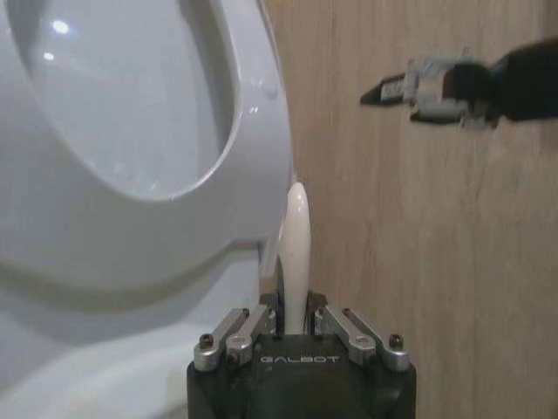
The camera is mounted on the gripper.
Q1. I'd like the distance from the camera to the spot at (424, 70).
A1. 268 mm.

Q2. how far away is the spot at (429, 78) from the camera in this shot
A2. 271 mm.

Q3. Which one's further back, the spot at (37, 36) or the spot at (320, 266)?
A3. The spot at (320, 266).

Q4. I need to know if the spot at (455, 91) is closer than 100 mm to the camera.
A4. Nope.

